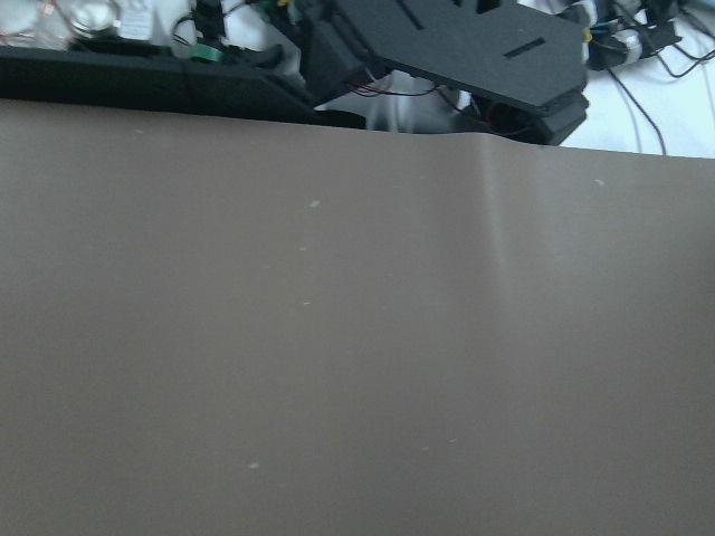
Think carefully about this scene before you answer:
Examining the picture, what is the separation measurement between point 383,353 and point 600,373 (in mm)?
190

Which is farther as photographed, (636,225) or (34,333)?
(636,225)

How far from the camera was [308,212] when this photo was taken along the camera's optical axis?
0.484 metres

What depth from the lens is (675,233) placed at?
485 millimetres

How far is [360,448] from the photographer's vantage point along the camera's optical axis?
437 millimetres

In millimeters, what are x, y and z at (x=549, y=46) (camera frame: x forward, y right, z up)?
(462, 170, 200)

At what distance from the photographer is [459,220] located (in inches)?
19.08

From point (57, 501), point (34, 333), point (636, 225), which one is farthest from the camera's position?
point (636, 225)

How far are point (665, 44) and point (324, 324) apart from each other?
0.537 meters

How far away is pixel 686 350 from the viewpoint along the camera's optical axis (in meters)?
0.460

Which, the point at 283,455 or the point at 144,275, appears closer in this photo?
the point at 283,455

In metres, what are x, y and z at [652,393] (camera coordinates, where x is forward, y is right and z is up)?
(0.451, 0.256, -0.107)

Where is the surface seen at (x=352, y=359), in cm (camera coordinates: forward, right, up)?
(45.3, -0.5, -7.7)

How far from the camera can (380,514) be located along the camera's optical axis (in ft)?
1.396

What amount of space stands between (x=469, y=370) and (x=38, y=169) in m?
0.442

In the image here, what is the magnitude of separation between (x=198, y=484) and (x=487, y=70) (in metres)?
0.419

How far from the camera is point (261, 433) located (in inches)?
17.23

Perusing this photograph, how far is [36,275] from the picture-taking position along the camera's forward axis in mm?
467

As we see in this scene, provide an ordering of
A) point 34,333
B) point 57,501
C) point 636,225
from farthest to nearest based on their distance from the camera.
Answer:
point 636,225 → point 34,333 → point 57,501

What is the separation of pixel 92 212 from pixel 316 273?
0.217m

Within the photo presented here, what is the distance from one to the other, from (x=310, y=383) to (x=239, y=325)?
0.081 metres

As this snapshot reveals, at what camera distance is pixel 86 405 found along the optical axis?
44.2cm
